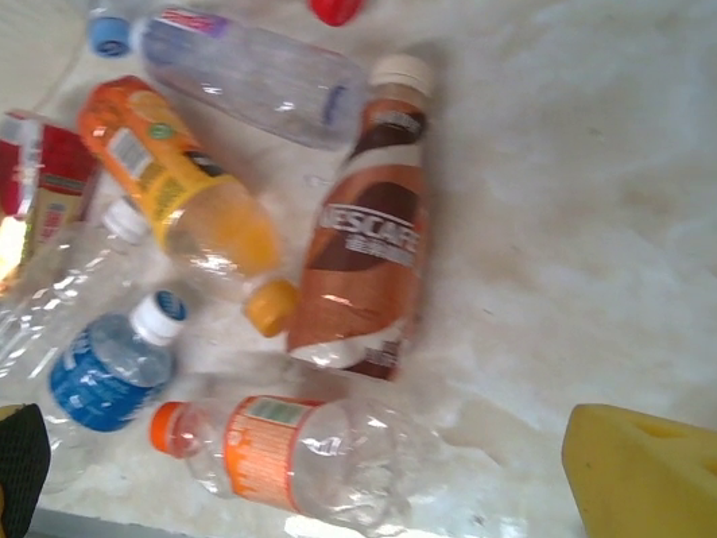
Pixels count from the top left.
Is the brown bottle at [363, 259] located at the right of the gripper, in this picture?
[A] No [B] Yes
[B] Yes

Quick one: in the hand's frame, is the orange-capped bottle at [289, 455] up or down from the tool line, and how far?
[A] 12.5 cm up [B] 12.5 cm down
[B] 12.5 cm down

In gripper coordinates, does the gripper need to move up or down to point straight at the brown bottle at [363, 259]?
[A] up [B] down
[B] down

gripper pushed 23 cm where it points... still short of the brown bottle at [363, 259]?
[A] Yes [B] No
[B] No

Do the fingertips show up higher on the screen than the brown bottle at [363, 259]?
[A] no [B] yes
[A] no

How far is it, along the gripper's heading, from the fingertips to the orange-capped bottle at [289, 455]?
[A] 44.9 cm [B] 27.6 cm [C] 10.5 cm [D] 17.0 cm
[C] 10.5 cm

